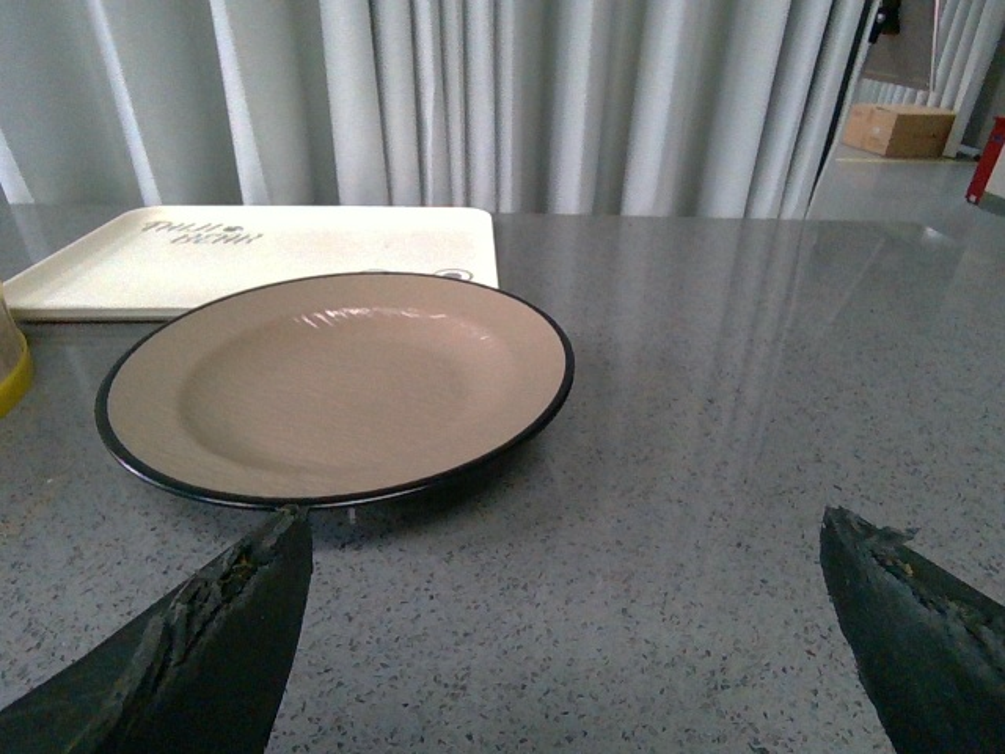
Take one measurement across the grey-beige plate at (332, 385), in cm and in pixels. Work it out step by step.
Real span ~ 21.0 cm
Edges: (96, 410), (574, 372)
Span in the image = sqrt((574 - 96)**2 + (410 - 372)**2) = 480 px
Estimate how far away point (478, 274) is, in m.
0.546
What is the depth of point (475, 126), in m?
0.677
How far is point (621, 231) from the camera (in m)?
0.671
